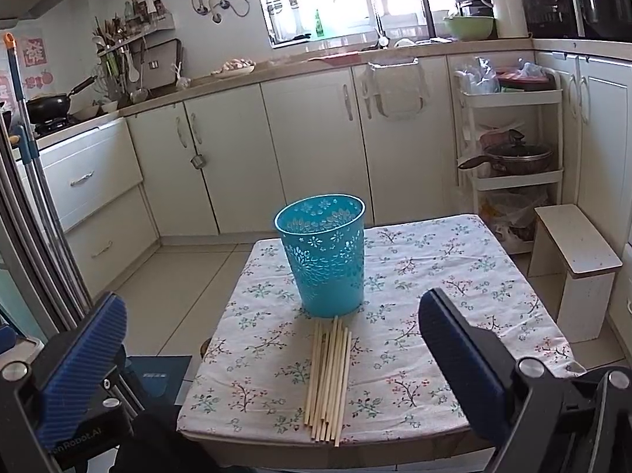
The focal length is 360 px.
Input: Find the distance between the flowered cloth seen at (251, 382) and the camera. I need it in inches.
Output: Around 16.9in
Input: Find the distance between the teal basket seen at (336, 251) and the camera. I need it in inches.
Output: Around 18.8in
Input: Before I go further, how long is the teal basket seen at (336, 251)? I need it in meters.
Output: Around 0.194m
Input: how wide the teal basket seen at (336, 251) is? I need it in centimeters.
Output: Around 11.1cm
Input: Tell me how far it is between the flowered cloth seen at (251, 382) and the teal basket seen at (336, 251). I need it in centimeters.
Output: Around 21.2cm
